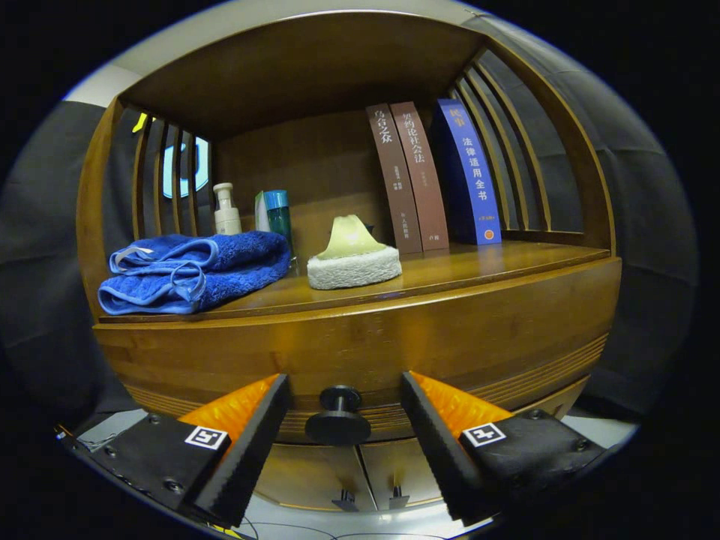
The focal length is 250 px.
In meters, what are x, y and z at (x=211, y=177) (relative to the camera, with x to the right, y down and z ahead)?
(-0.326, -0.242, 0.437)

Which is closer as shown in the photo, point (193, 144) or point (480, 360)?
point (480, 360)

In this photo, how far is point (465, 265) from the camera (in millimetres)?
185

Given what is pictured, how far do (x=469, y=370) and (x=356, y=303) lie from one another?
8.8 centimetres

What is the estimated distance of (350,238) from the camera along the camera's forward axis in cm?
18.5

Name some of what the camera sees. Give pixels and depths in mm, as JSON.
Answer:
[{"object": "round dark knob", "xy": [338, 417], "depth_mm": 98}, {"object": "folded blue towel", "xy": [191, 271], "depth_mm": 153}, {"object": "pump bottle", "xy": [227, 212], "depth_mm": 360}, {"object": "teal bottle", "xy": [277, 214], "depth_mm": 362}, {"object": "countertop", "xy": [461, 274], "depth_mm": 159}]

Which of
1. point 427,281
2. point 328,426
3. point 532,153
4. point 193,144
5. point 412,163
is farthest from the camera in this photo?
point 193,144

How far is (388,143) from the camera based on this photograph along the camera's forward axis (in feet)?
1.001

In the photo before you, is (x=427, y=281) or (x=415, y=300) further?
(x=427, y=281)

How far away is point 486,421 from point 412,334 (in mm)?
69

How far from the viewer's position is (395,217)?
1.067ft

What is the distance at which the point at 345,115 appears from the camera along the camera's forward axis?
1.460 feet

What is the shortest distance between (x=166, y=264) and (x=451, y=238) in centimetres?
42.0

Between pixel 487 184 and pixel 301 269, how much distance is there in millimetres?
291

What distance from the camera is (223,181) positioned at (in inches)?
18.17

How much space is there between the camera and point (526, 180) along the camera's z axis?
0.252 m

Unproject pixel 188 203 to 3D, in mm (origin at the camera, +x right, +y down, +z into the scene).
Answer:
(-313, -146, 358)

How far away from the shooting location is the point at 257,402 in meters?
0.097
